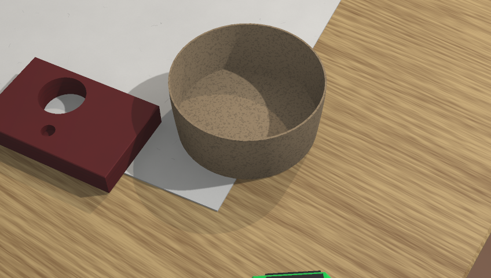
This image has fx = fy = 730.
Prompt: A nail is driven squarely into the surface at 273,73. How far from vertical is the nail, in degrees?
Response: 0

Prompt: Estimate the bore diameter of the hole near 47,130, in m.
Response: 0.010

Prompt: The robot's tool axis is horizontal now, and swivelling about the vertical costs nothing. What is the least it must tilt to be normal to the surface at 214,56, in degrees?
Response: 4

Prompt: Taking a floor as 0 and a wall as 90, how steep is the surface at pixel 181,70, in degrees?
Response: 87

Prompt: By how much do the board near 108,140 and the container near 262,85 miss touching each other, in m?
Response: 0.009

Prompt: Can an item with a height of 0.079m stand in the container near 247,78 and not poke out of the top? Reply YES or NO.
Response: NO.

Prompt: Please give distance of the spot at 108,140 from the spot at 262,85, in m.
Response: 0.115

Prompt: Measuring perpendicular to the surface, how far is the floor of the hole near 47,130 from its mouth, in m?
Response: 0.005

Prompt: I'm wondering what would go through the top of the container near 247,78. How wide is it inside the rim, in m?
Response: 0.098

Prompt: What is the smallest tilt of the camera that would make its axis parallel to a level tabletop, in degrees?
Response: 52

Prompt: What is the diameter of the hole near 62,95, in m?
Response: 0.033

